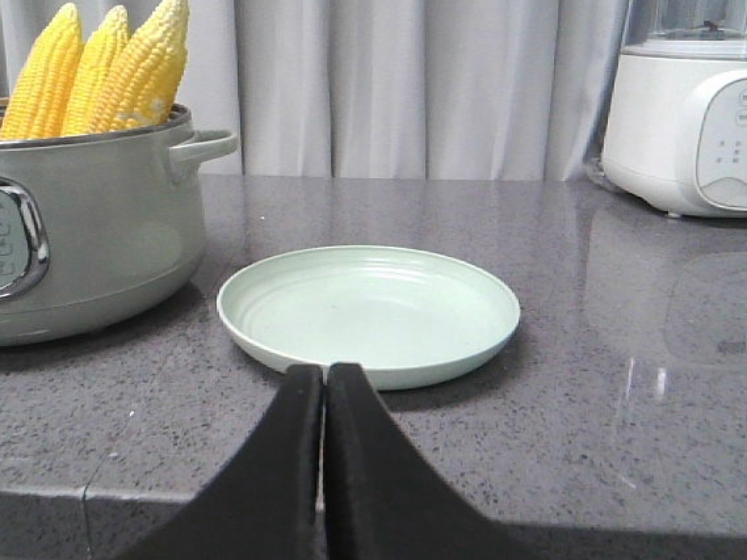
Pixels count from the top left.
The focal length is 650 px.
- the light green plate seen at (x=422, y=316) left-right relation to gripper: right
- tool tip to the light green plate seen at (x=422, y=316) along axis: 0.30 metres
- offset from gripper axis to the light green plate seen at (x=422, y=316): right 0.07 metres, then down 0.13 metres
